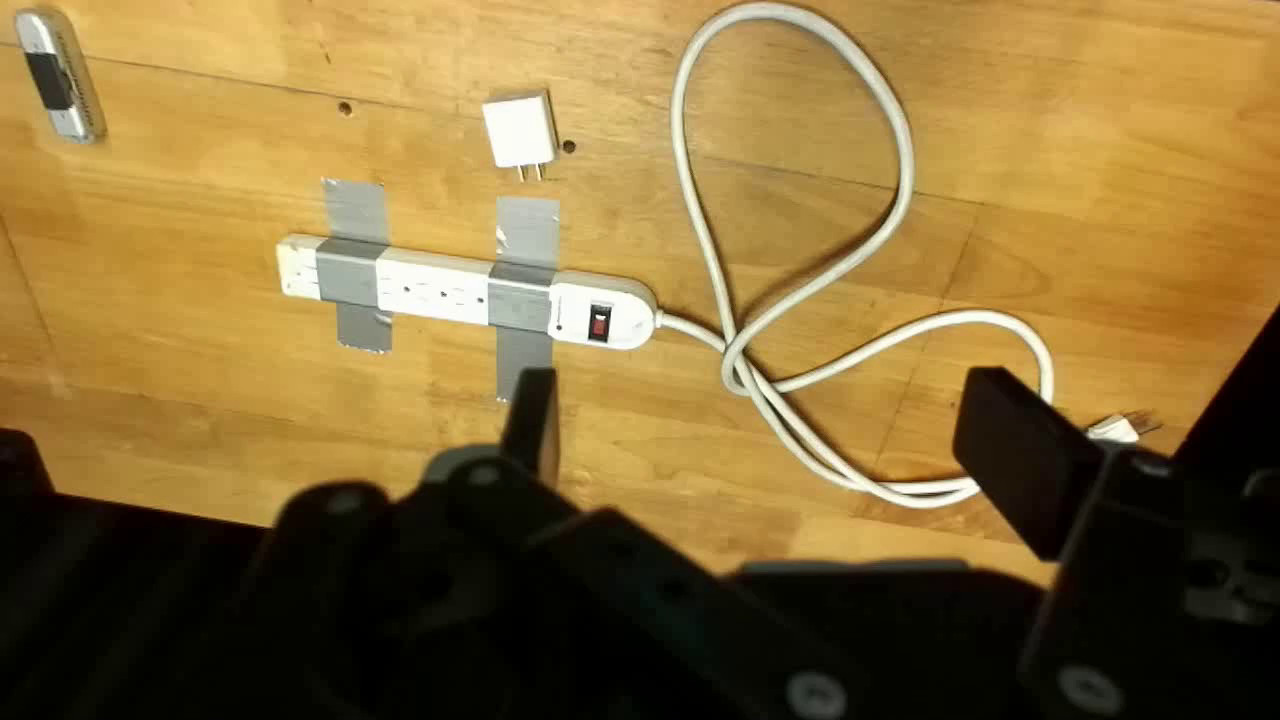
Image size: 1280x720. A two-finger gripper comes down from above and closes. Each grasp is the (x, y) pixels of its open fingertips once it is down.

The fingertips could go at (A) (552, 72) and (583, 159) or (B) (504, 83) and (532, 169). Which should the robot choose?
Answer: B

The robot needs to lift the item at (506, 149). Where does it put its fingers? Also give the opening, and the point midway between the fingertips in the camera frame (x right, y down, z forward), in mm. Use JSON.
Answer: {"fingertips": [[481, 132], [569, 122]], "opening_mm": 64, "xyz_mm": [-82, -165, 512]}

